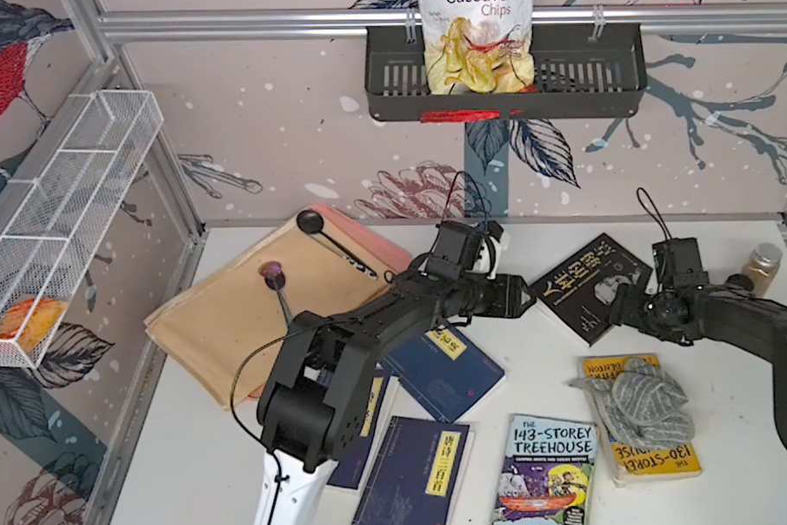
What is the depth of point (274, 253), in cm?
118.9
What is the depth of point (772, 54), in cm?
104.2
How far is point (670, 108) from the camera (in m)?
1.127
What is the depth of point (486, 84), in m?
0.884
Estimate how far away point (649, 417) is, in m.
0.885
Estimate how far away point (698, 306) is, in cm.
77.7
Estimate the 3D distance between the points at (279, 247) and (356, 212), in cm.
16.7
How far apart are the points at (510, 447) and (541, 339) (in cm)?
20.6
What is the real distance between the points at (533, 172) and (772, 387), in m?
0.700
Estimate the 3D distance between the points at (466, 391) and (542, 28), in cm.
55.1
